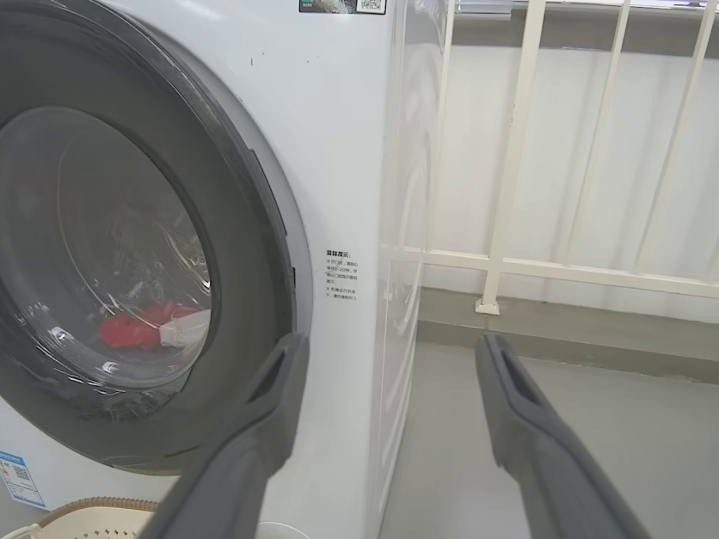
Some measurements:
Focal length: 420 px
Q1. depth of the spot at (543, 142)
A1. I'd say 110.2 cm.

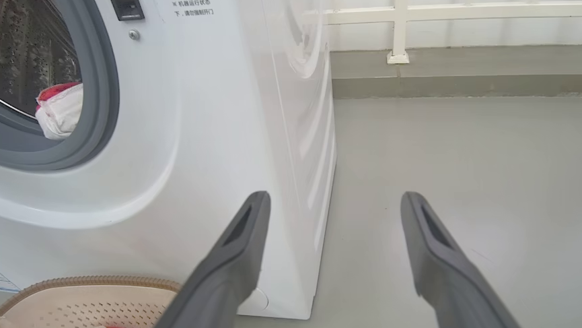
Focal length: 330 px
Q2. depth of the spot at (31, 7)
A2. I'd say 58.3 cm.

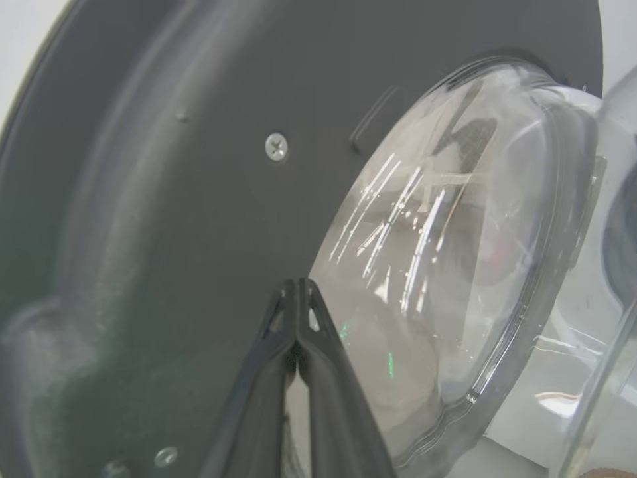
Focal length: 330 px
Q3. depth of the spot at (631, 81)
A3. I'd say 28.7 cm.

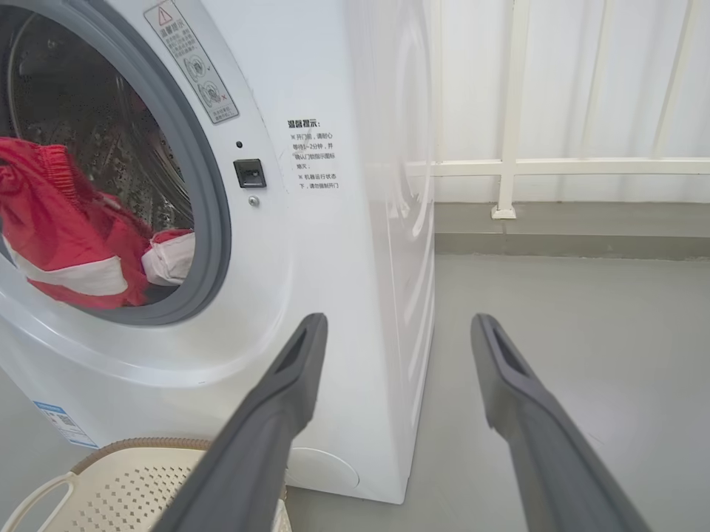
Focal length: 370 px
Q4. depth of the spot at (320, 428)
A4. I'd say 39.9 cm.

